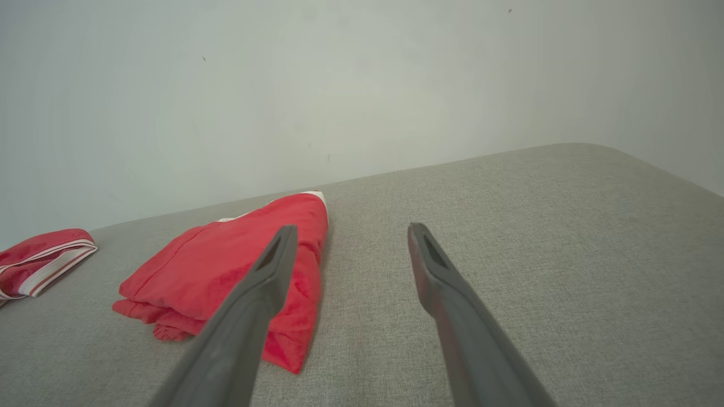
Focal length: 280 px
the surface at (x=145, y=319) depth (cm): 22.1
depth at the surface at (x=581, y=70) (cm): 51.9
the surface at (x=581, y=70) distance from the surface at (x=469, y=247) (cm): 52.2
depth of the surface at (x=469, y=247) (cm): 26.1
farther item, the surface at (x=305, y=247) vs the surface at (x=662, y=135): surface at (x=662, y=135)
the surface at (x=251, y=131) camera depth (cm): 60.6
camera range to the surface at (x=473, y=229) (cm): 27.9
